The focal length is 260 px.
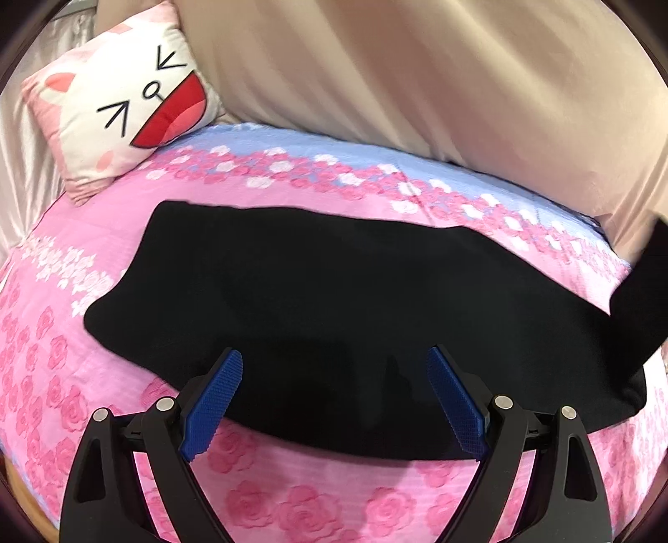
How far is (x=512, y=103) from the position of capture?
24.5 centimetres

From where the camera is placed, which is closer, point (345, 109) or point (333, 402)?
point (333, 402)

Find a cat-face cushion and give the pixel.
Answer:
[121,113]

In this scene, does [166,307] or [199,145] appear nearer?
[166,307]

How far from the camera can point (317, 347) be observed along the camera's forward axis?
0.156m

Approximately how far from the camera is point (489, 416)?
62 mm

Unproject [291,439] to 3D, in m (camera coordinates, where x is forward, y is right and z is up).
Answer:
(0.127, -0.026, -0.092)

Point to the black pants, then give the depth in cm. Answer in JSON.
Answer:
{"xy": [334, 301], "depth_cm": 17.6}

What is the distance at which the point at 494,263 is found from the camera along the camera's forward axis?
218mm

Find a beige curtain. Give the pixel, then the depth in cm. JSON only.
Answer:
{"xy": [418, 84], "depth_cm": 29.3}

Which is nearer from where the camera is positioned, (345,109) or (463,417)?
(463,417)

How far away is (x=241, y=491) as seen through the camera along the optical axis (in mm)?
104

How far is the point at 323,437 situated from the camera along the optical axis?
0.129 meters

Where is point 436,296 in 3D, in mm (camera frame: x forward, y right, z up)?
(188, 76, -13)

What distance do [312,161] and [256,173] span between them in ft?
0.299

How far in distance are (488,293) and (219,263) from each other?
0.716 feet

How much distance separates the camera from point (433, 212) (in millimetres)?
318

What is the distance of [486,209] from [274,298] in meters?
0.359

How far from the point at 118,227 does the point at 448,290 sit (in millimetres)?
367

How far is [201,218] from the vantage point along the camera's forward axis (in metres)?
0.198

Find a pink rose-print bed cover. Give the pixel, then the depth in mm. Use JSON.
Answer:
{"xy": [292, 493], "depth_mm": 109}
